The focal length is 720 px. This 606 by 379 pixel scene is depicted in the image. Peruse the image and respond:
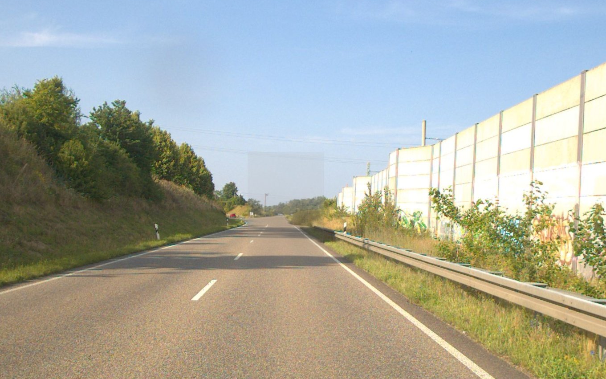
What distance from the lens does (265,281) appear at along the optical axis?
16.8 metres

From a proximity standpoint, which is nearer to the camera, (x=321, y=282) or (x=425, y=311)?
(x=425, y=311)

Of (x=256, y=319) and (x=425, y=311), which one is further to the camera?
(x=425, y=311)

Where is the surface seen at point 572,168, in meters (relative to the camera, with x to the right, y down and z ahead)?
(9.41, -0.70, 25.15)

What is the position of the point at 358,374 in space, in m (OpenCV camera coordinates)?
(0.54, 1.72, 6.96)

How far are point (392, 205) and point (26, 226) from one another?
25.7 metres

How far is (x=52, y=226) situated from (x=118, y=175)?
76.9 feet

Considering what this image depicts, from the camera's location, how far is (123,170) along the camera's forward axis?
54.8 metres

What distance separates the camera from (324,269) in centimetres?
2117

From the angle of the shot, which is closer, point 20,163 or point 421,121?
point 20,163

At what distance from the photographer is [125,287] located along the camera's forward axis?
48.9ft

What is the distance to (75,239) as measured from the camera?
102 feet

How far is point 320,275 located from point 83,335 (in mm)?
10399

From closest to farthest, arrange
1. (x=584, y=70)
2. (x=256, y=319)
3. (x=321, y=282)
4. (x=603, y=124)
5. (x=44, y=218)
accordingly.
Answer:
(x=256, y=319), (x=321, y=282), (x=603, y=124), (x=584, y=70), (x=44, y=218)

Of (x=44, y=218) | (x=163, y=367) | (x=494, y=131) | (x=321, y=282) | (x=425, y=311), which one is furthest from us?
(x=494, y=131)

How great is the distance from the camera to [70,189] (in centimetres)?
3939

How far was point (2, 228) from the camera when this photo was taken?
25.3 m

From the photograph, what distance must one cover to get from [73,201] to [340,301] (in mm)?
28364

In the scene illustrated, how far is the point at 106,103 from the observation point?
6197cm

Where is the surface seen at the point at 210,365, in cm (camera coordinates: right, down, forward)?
(-96, 173, 738)

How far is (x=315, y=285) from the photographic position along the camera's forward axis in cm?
1604

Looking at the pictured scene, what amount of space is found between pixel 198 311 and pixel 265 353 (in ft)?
11.6

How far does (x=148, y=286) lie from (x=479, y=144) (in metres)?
26.8
